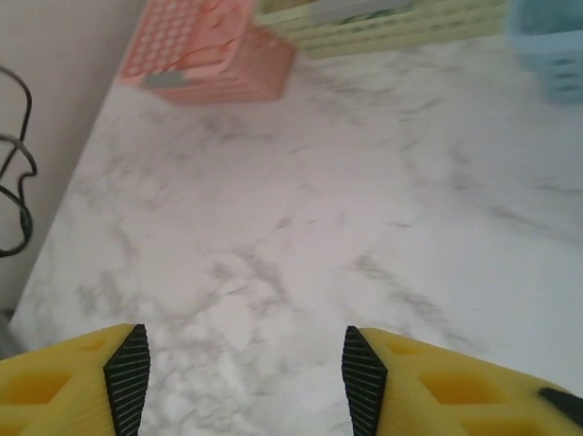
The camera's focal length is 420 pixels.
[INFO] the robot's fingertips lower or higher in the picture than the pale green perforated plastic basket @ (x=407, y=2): lower
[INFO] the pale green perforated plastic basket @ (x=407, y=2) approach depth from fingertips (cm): 24
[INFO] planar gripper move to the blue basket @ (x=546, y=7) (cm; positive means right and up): +18, +6
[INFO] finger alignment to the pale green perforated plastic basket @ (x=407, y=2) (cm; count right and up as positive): +11, +6
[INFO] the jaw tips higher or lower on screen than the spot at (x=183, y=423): higher
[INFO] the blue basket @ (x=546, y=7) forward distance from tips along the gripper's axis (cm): 20
